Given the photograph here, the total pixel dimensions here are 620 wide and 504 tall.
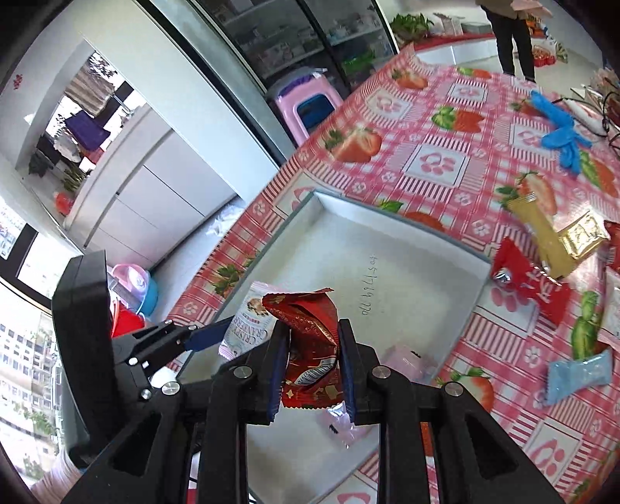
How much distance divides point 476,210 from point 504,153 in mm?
118

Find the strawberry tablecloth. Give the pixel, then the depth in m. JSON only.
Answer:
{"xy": [433, 163], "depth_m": 0.254}

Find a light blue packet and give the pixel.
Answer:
(577, 376)

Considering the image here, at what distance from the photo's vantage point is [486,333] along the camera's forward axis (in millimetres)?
156

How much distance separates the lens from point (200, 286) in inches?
10.41

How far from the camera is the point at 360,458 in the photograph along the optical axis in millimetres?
149

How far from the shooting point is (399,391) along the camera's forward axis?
0.065 m

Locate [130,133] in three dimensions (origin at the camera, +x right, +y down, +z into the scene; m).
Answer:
(-0.937, -0.673, 0.816)

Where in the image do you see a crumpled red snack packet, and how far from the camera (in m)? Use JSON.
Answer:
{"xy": [310, 341], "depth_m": 0.105}

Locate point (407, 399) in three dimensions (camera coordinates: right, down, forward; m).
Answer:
(0.029, 0.041, 0.061)

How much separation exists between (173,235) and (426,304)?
158.8cm

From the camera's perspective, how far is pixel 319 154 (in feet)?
1.007

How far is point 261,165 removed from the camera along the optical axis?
1160 mm

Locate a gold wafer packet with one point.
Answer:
(543,232)

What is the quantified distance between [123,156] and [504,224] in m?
1.492

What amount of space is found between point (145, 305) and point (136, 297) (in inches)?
5.06

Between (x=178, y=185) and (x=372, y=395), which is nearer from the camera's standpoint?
(x=372, y=395)

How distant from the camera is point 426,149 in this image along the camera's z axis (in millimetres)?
269

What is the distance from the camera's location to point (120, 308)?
3.676ft

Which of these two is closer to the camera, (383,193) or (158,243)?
(383,193)

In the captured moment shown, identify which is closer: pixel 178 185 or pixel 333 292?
pixel 333 292
